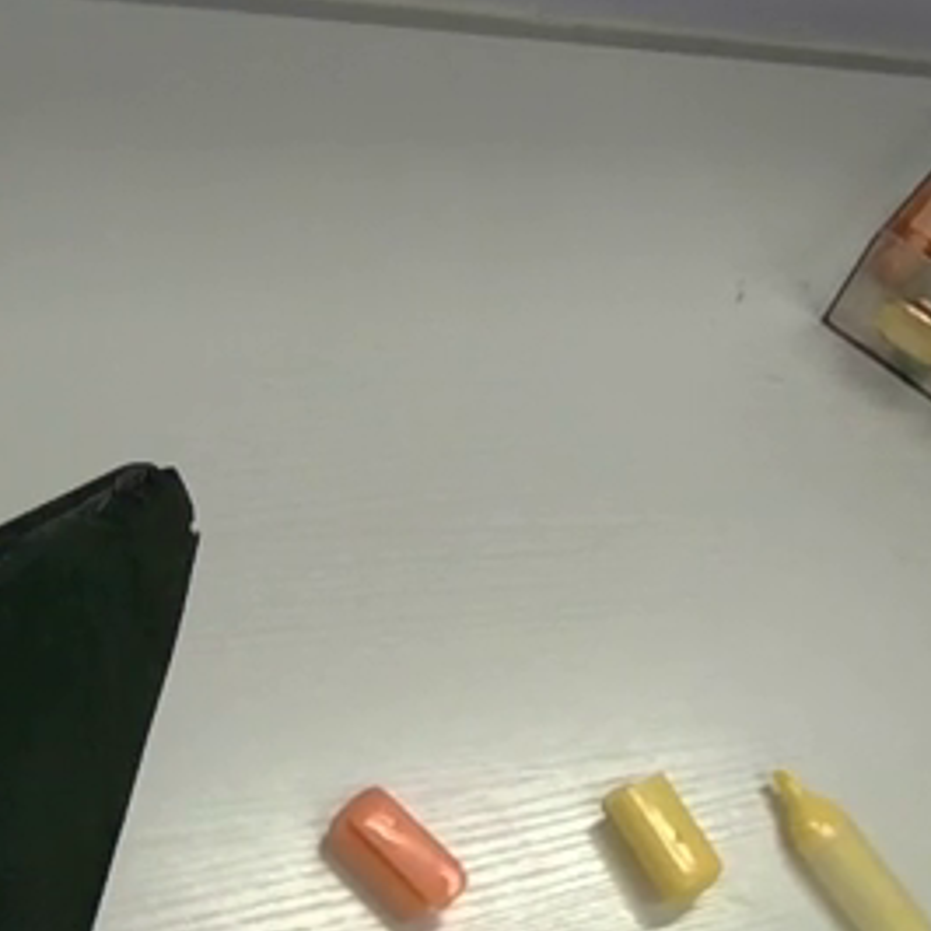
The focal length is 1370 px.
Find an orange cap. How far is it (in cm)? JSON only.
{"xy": [390, 855], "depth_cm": 41.3}
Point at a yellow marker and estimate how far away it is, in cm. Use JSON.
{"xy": [848, 866], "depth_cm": 47.1}
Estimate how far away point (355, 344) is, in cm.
56.2
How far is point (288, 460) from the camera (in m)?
0.511
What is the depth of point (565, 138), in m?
0.704
